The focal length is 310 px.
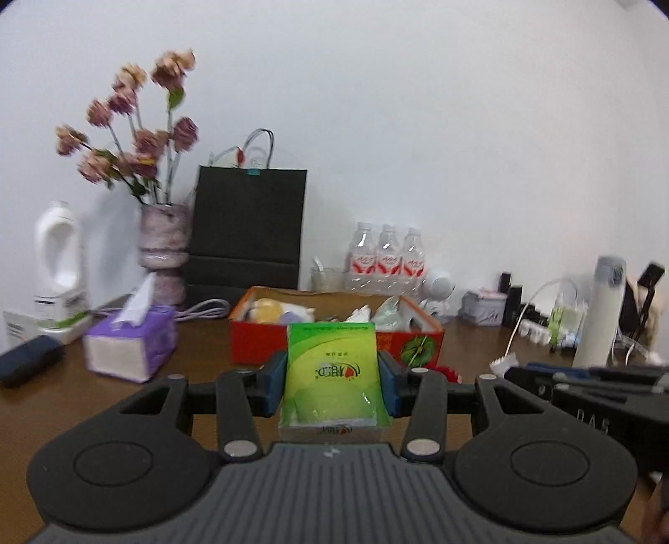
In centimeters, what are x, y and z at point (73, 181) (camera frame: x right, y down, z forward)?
(-79.8, -30.5, 67.2)

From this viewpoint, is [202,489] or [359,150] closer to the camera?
[202,489]

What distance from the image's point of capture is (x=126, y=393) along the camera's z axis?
1.029ft

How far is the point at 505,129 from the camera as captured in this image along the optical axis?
73.0 centimetres

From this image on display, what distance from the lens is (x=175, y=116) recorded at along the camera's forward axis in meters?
0.668

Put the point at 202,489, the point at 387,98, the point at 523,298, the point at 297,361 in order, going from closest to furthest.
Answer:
1. the point at 202,489
2. the point at 297,361
3. the point at 387,98
4. the point at 523,298

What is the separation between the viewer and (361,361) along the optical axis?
0.139 metres

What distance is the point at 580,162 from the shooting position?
2.491 feet

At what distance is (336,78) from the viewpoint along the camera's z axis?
2.231 feet

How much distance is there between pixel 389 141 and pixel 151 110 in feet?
2.136

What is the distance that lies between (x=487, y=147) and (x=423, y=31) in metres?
0.395

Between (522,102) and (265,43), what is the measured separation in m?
0.767

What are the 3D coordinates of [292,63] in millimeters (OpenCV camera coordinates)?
(-107, -563, 663)

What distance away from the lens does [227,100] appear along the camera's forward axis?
2.207 ft

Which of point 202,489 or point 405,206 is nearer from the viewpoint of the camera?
point 202,489

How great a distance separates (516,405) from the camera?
0.254ft

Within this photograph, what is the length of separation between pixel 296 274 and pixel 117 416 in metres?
0.603

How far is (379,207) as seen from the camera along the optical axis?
2.481 ft

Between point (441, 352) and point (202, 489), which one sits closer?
point (202, 489)

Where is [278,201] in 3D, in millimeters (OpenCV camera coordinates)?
(-117, -167, 636)

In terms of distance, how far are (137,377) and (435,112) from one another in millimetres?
865

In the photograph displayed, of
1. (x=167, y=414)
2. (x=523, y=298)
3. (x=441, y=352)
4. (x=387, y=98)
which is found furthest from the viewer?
(x=523, y=298)

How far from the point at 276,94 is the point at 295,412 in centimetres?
77.6
